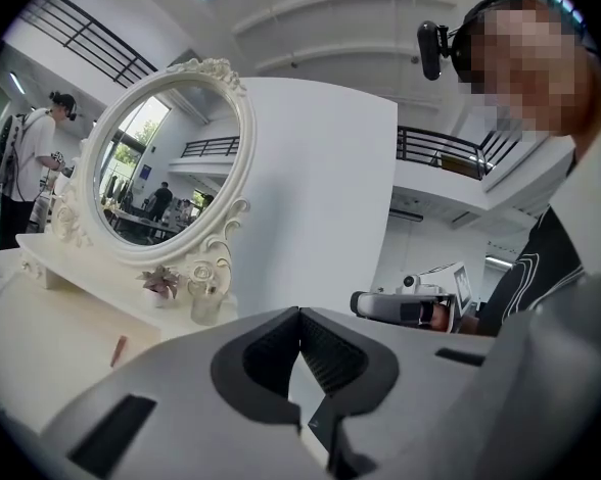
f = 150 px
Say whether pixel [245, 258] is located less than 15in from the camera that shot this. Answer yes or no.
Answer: No
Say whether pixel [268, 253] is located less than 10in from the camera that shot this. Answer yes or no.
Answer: No
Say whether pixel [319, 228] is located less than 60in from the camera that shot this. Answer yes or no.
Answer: Yes
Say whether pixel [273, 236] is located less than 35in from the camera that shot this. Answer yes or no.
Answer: Yes
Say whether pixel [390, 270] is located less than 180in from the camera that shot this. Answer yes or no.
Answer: Yes
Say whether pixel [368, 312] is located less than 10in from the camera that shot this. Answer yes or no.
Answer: Yes
